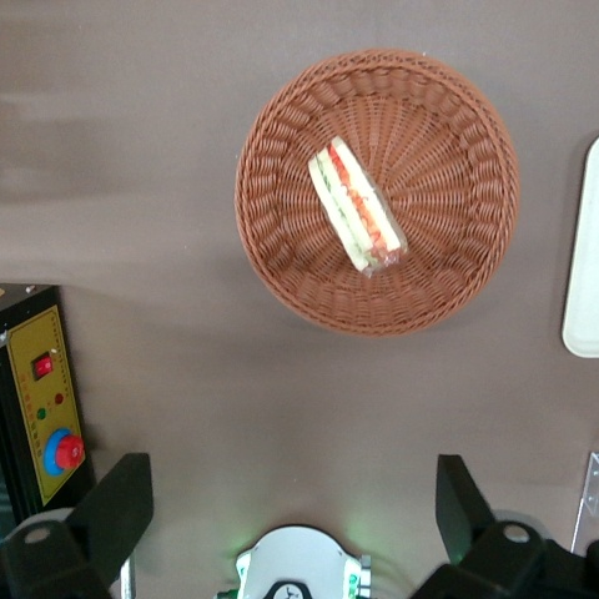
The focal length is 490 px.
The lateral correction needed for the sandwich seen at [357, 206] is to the right.
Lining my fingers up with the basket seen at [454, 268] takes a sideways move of 15.1 centimetres to the right.
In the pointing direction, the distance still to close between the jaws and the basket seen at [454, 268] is 39.3 centimetres.
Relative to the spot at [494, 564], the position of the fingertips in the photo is higher.
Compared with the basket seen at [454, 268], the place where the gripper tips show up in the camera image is lower.
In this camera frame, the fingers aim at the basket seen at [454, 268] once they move up.
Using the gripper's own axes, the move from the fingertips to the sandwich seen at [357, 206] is 3.6 centimetres to the right, 9.6 centimetres up and 32.0 centimetres forward.
